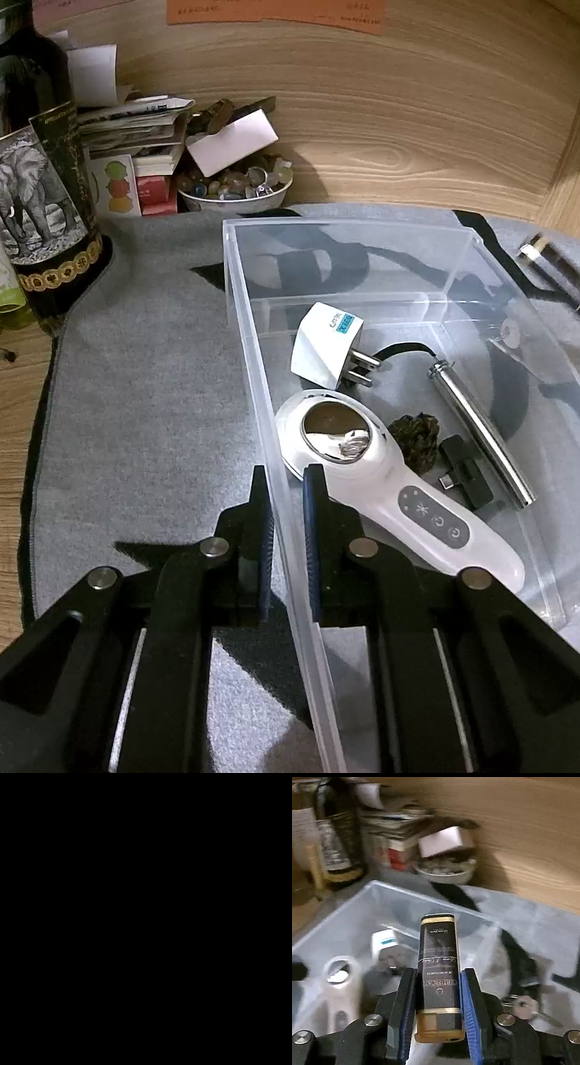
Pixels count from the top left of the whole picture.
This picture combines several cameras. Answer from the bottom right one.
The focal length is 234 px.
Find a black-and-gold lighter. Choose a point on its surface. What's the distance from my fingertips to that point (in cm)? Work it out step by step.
Where the fingertips would meet: pixel (437, 983), depth ≈ 12.9 cm
Black-and-gold lighter: pixel (438, 967), depth ≈ 12.1 cm
Forward = object depth - fingertip depth = 12.1 - 12.9 = -0.8 cm
Right of the fingertips ≈ 0.1 cm
Down from the fingertips ≈ -1.1 cm
Total distance = √(forward² + right² + down²) = √((-0.8)² + 0.1² + (-1.1)²) = 1.4 cm
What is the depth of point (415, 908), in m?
0.267
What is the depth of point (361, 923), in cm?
28.0
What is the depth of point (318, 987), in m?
0.247
